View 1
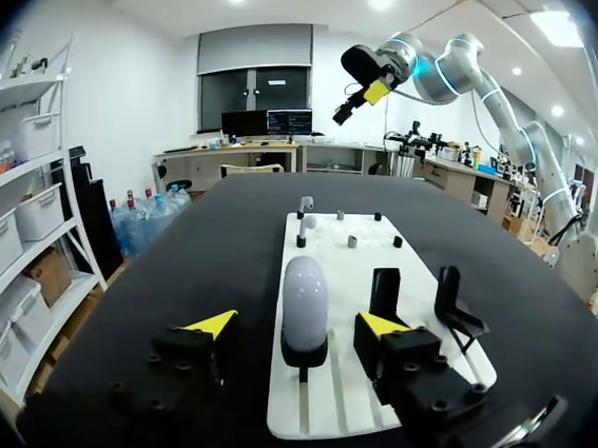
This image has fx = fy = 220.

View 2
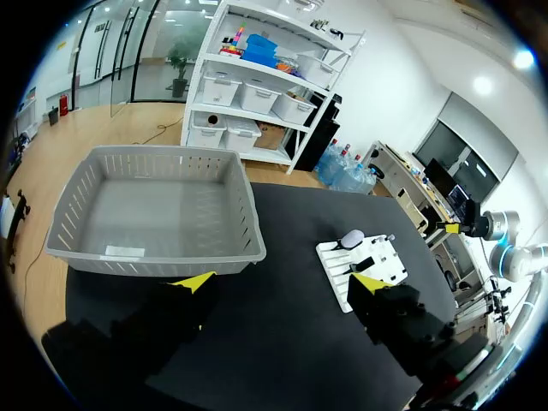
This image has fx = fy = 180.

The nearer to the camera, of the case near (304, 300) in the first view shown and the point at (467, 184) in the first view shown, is the case near (304, 300) in the first view shown.
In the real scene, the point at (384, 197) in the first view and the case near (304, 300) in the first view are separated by 42.1 cm, point to point.
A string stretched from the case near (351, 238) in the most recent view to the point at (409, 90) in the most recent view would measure 289.7 cm.
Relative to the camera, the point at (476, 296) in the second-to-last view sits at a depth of 17.0 cm.
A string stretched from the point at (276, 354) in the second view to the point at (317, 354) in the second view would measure 6.8 cm.
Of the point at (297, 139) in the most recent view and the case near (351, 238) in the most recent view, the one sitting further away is the point at (297, 139) in the most recent view.
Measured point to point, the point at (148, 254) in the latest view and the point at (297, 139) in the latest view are 183.2 cm apart.
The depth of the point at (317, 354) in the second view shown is 21.1 cm.
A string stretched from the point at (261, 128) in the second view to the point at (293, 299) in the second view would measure 167.9 cm.
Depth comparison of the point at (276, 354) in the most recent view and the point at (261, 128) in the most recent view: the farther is the point at (261, 128) in the most recent view.
